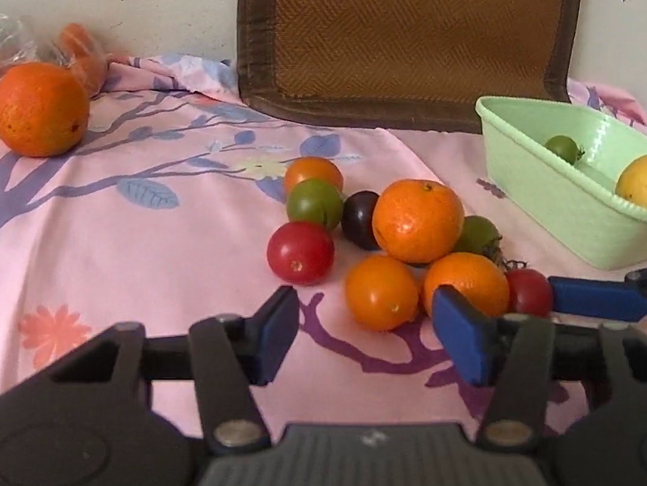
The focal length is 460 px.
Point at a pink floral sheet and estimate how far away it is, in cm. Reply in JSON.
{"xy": [1, 259], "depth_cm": 16.2}
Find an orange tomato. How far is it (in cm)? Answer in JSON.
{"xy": [380, 286], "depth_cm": 17.9}
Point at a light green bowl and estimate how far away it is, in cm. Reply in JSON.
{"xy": [612, 234], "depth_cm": 23.5}
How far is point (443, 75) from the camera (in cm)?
48.6
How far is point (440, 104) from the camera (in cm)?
44.3
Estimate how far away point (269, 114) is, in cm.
38.4
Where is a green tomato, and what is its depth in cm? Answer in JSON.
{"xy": [316, 200], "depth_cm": 22.3}
